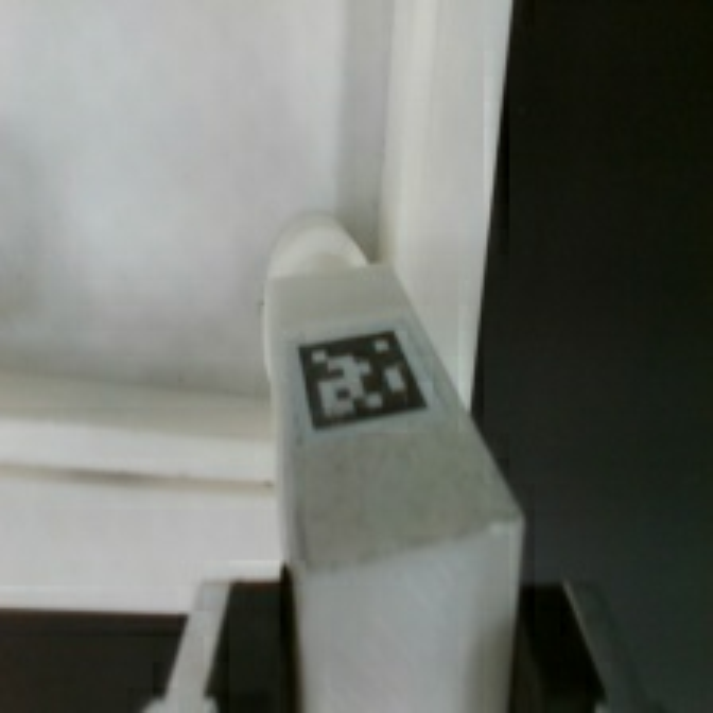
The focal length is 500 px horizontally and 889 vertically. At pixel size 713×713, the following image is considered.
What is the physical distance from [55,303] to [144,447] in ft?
0.14

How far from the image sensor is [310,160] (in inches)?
6.25

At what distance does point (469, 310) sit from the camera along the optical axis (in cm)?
14.7

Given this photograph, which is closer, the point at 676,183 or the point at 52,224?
the point at 52,224

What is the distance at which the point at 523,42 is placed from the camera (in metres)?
0.17

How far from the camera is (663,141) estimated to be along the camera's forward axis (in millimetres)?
180

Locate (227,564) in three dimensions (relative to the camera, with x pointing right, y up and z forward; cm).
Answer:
(-3.8, -3.4, 14.4)

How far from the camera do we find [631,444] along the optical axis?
0.20 meters

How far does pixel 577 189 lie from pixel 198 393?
0.442 ft

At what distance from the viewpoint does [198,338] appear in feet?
0.52

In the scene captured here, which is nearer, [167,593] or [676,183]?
[167,593]

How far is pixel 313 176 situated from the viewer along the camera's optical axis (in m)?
0.16

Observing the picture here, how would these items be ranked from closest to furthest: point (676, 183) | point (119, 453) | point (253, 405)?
point (119, 453), point (253, 405), point (676, 183)

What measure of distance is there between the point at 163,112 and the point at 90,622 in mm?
97

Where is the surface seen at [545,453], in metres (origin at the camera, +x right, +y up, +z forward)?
(0.069, -0.022, 0.189)

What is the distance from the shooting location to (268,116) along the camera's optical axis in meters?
0.15

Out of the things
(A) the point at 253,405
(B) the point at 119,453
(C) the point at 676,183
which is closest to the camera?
(B) the point at 119,453

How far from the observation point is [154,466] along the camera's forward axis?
0.449ft

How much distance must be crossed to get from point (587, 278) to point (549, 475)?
43 millimetres

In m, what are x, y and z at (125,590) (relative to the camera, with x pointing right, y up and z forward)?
(-0.065, -0.037, 0.140)

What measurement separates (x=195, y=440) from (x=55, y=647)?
0.07 meters

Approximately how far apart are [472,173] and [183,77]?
86 millimetres

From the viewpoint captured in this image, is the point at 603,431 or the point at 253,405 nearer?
the point at 253,405
